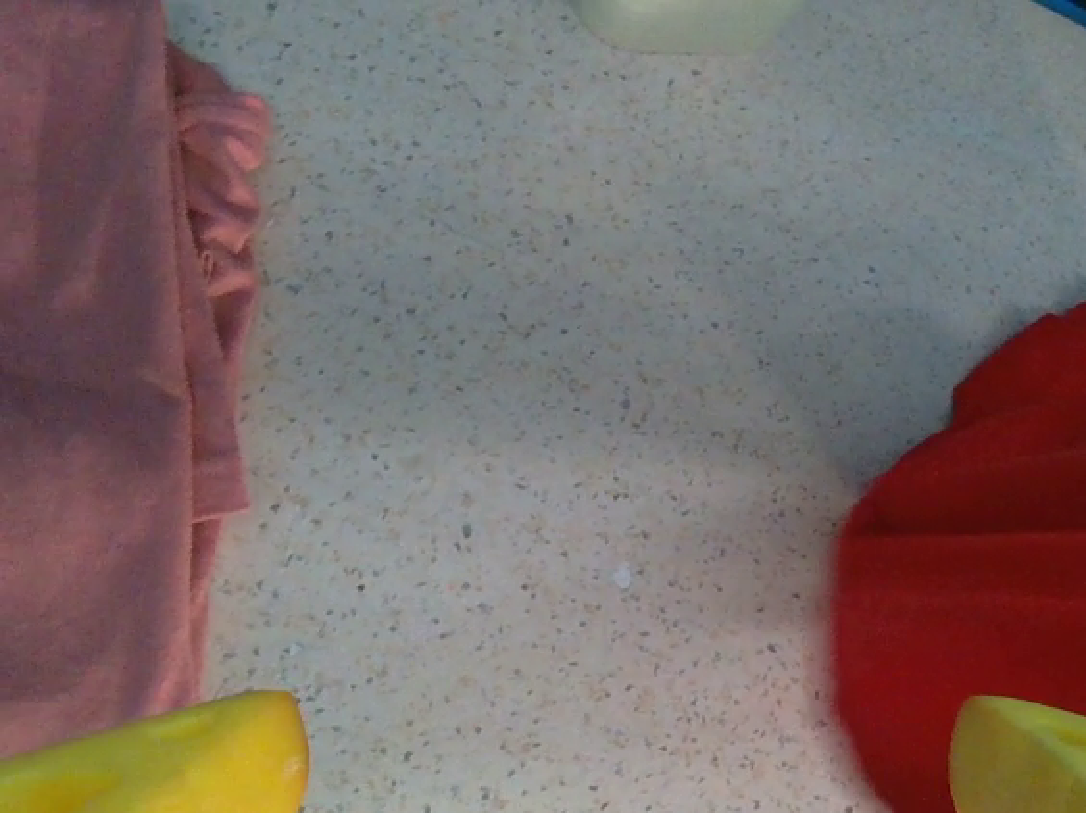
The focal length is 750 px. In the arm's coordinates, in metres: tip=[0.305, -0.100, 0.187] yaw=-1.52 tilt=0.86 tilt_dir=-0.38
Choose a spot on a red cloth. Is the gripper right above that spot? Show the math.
Red cloth: at (1002, 591)
Where the gripper would land: (391, 700)
Gap right in the image ≈ 0.193 m
Gap up in the image ≈ 0.038 m
Image right, in the arm's axes = (cos(yaw), sin(yaw)) = (cos(-1.52), sin(-1.52)) = (0.051, -0.999)
Image up, in the arm's axes = (-sin(yaw), cos(yaw)) = (0.999, 0.051)
Move = gap right * image right + gap up * image up = 0.193 * (0.051, -0.999) + 0.038 * (0.999, 0.051) = (0.048, -0.191) m
New position = tip + move = (0.305, -0.100) + (0.048, -0.191) = (0.353, -0.291) m
Distance to move = sqrt(0.048^2 + (-0.191)^2) = 0.197 m
Lined up (within 0.02 m)? 0.197 >= 0.02, so no
